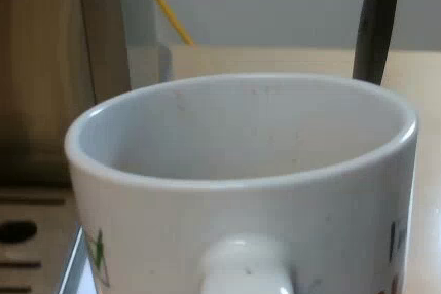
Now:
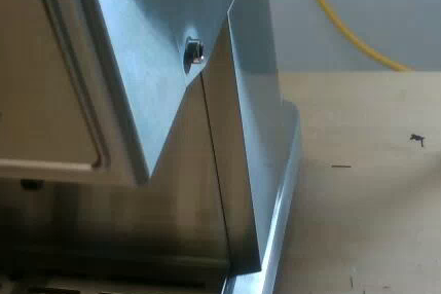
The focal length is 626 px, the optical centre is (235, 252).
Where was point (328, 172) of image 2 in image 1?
hidden
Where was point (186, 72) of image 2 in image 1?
out of view
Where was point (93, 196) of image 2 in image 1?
out of view
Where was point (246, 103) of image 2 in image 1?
out of view
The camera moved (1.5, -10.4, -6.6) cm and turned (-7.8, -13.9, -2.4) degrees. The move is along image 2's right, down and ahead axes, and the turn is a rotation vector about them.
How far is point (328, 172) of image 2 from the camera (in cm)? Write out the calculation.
Match in image 1: hidden, so can't triangulate
Depth ≈ 53.9 cm
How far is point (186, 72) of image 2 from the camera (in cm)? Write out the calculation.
Match in image 1: out of view, so can't triangulate
Depth ≈ 24.1 cm
